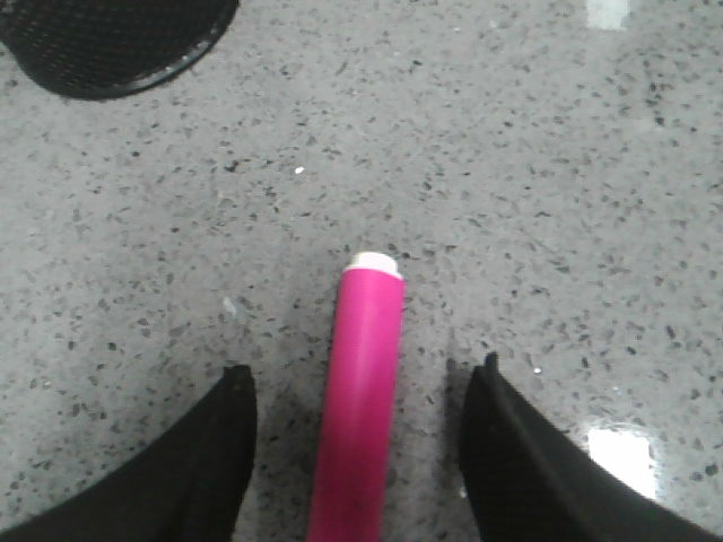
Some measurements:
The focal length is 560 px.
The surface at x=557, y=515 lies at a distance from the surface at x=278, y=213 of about 10.8cm.
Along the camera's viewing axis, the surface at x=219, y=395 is 9.6cm out.
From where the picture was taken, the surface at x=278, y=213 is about 15.5cm away.
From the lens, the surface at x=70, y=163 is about 17.1cm away.
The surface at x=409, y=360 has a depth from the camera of 13.6cm.
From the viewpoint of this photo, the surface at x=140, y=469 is 7.5cm away.
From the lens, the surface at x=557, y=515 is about 6.8cm away.
